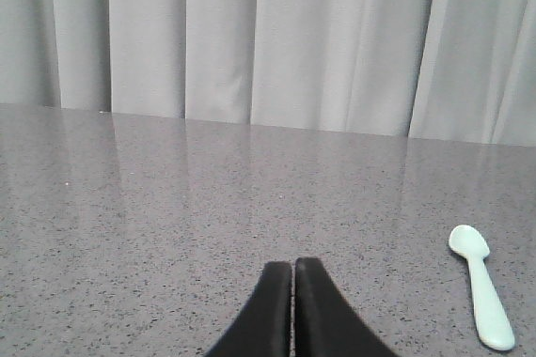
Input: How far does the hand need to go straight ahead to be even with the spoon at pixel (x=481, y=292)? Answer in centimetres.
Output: The spoon at pixel (x=481, y=292): 18.0 cm.
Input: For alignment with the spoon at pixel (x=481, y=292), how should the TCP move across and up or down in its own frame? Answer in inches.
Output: It's 5.6 in right and 5.2 in down in the gripper's frame.
